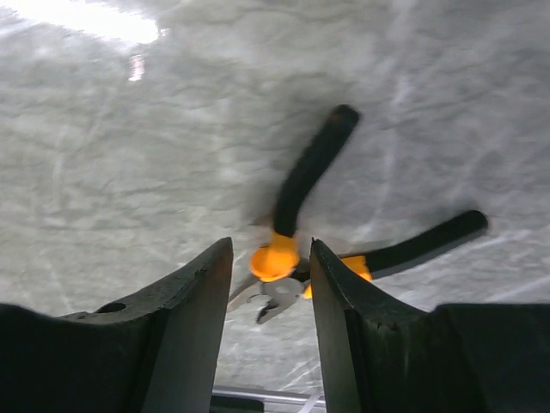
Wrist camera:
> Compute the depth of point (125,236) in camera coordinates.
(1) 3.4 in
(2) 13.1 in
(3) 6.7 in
3
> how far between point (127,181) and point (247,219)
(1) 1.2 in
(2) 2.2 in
2
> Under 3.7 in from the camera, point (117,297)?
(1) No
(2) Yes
1
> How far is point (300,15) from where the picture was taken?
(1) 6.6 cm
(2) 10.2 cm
2
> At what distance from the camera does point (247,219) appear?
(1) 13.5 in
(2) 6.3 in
2
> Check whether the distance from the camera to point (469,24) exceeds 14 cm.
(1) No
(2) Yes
1
